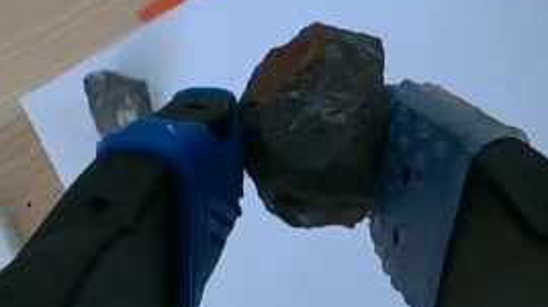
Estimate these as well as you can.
I want to know how far the dark mineral located at column 315, row 103 is from the camera. (in inches) Reply in plain English. 5.0 inches.
What is the longest measurement of the dark mineral located at column 315, row 103, in inches? Reply in plain English. About 1.3 inches, I think.
I need the width of the dark mineral located at column 315, row 103. (in inches) Reply in plain English. Around 0.9 inches, I'd say.
